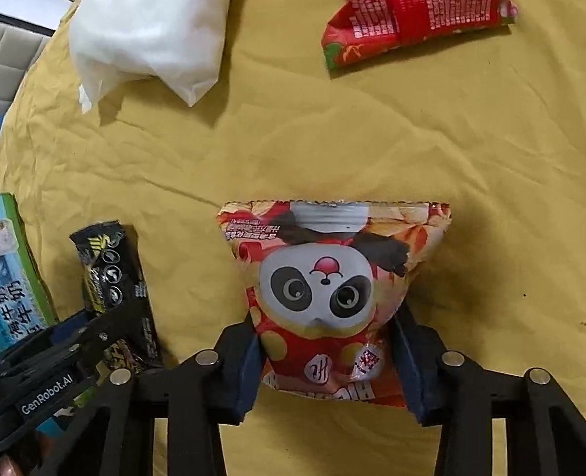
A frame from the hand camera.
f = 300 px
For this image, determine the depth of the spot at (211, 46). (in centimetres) 10 centimeters
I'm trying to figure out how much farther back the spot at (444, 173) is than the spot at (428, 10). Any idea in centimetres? 3 centimeters
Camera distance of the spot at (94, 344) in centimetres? 12 centimeters
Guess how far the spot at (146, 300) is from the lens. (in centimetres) 17 centimeters
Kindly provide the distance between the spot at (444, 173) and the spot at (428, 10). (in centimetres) 6 centimeters
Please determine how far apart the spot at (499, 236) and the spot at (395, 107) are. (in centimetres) 7 centimeters
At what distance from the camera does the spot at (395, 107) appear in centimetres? 10 centimeters
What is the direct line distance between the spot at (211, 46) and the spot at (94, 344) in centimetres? 15 centimeters
